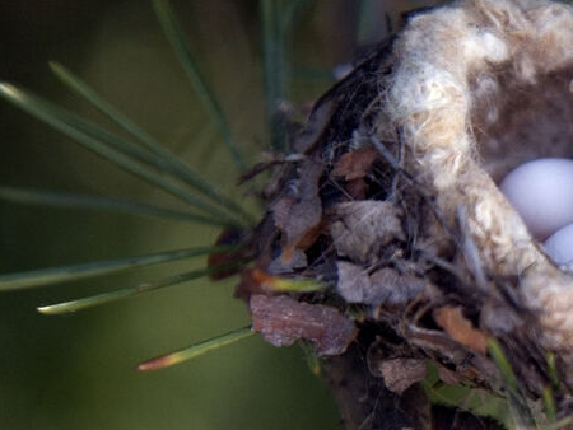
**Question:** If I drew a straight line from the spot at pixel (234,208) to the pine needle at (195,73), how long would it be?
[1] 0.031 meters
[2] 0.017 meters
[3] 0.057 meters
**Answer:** [2]

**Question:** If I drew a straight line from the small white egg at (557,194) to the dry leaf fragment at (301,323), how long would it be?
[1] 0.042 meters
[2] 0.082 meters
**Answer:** [1]

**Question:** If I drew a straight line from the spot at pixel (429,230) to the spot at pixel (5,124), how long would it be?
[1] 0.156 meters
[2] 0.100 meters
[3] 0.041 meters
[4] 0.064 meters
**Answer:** [2]

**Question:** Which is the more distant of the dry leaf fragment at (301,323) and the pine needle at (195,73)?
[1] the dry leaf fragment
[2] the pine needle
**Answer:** [2]

